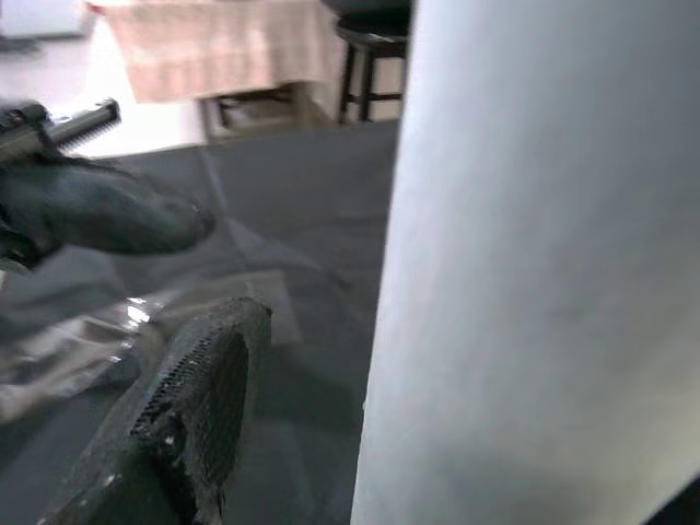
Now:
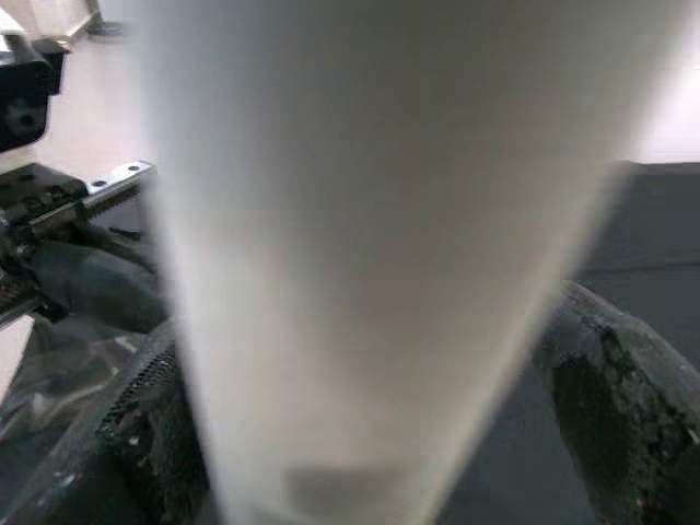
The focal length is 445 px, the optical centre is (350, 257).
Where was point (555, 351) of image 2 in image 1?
on the gripper
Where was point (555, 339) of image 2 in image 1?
on the gripper
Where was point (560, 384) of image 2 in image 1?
on the gripper
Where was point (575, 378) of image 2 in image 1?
on the gripper
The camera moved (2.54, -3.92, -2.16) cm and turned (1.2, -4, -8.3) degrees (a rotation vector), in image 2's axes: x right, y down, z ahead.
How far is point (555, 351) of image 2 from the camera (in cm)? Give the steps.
Same point in image 1: it moves with the camera, so can't triangulate
Depth by eye ≈ 7.8 cm
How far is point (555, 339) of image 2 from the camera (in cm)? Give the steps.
Same point in image 1: it moves with the camera, so can't triangulate
Depth by eye ≈ 7.8 cm
